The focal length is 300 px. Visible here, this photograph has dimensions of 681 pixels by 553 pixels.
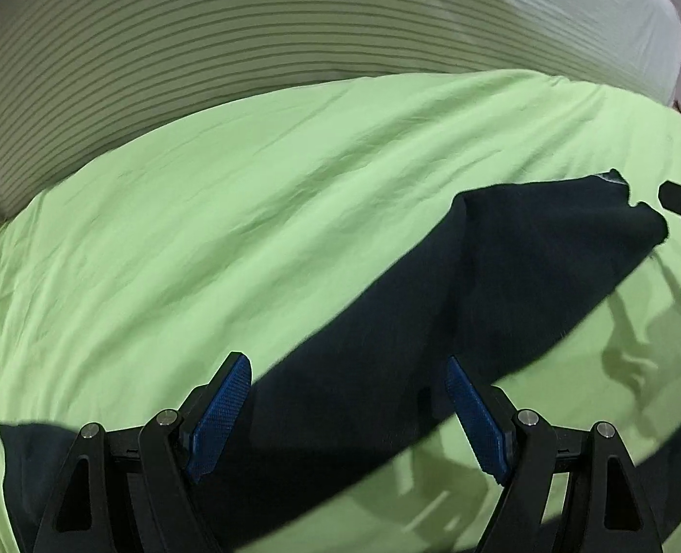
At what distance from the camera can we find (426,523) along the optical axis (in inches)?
4.20

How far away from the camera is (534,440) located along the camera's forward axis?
0.194ft

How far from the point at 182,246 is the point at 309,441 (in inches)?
5.48

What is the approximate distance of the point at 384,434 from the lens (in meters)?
0.127

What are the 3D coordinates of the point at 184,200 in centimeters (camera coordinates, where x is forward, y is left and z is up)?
(18.7, 11.1, 5.4)

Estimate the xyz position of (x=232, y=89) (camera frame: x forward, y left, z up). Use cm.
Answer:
(23.0, 10.5, 17.7)

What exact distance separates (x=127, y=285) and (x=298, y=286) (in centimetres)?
12.0

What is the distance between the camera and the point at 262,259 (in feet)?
0.561

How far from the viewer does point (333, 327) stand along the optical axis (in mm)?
149

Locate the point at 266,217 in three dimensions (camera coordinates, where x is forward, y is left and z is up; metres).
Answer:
(0.180, 0.047, 0.037)

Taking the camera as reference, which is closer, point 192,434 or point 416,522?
point 192,434

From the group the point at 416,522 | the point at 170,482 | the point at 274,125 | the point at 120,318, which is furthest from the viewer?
the point at 274,125

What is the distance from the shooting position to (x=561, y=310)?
150 mm

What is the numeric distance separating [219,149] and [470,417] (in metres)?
0.232

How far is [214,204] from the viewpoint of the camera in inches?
7.23

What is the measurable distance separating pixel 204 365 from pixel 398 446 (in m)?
0.109

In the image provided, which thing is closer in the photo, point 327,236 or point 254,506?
point 254,506

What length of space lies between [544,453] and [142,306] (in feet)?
0.676

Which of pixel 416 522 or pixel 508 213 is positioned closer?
pixel 416 522

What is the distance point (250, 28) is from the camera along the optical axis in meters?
0.188

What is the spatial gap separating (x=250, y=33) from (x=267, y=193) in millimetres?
167

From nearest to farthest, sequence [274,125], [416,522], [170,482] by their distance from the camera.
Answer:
[170,482] < [416,522] < [274,125]

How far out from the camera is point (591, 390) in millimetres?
129
